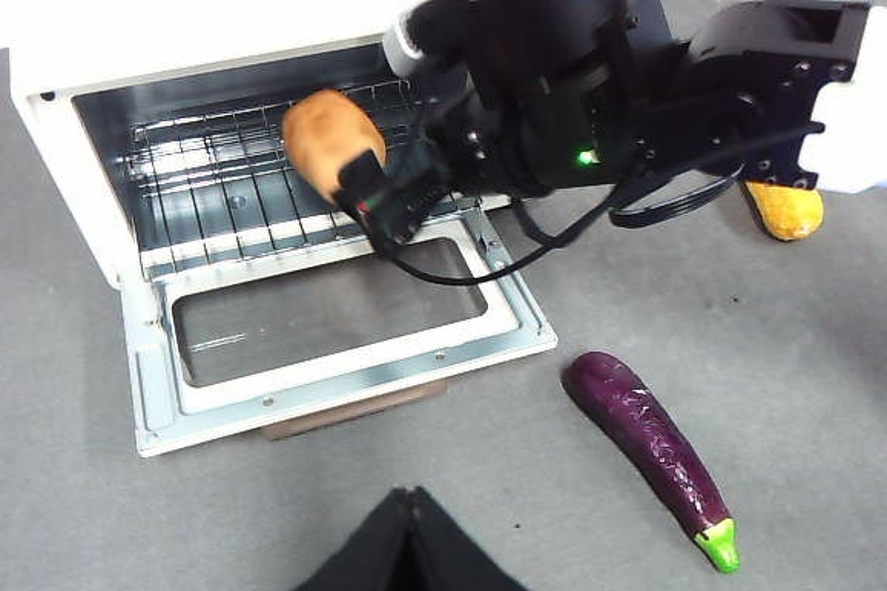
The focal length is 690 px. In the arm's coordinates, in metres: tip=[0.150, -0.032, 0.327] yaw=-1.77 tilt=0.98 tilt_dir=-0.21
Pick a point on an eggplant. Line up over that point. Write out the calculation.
Eggplant: at (602, 384)
Spot straight below the gripper: below the image
Offset right in the image ≈ 0.135 m
Offset up in the image ≈ 0.224 m
Image right, in the arm's axes = (cos(yaw), sin(yaw)) = (cos(-1.77), sin(-1.77)) = (-0.198, -0.980)
Image up, in the arm's axes = (-sin(yaw), cos(yaw)) = (0.980, -0.198)
Move = offset right × image right + offset up × image up = 0.135 × (-0.198, -0.980) + 0.224 × (0.980, -0.198) = (0.193, -0.177) m
Goal = tip + move = (0.150, -0.032) + (0.193, -0.177) = (0.343, -0.209) m
Distance to move = √(0.193² + (-0.177)²) = 0.262 m
Already lined up (within 0.02 m)? 0.262 ≥ 0.02, so no
